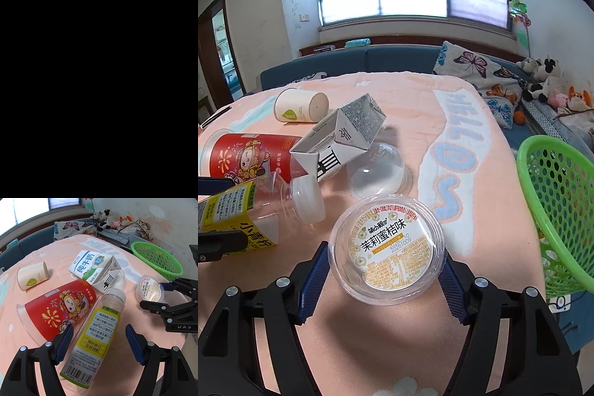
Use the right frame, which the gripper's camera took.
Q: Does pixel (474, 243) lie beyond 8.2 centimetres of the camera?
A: yes
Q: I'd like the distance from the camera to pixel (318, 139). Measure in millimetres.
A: 137 millimetres
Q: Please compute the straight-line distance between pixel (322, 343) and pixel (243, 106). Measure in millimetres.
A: 763 millimetres
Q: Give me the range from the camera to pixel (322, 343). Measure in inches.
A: 3.6 inches
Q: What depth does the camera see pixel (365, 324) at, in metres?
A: 0.104 metres
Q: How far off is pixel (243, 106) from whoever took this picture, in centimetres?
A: 45.6 centimetres
